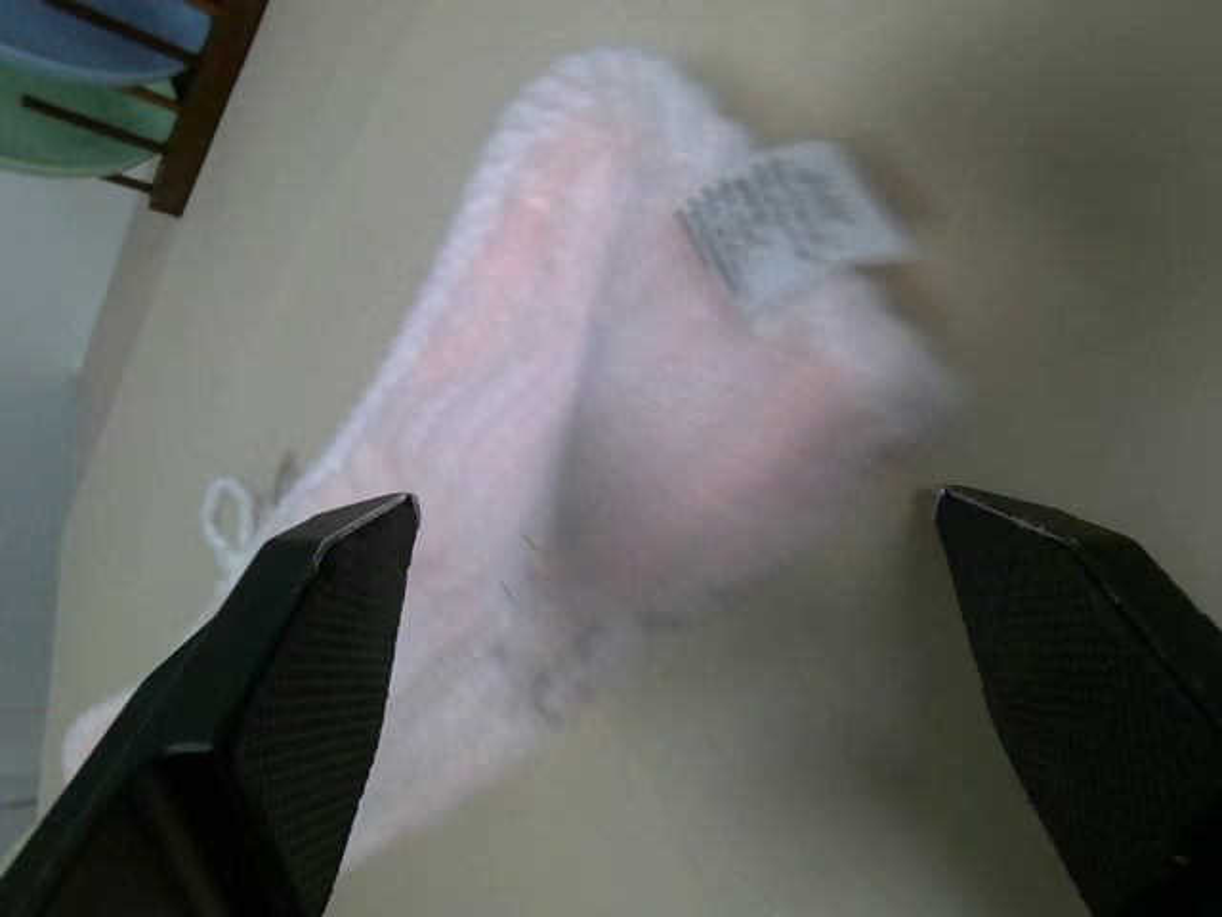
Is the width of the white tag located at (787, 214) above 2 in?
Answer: No
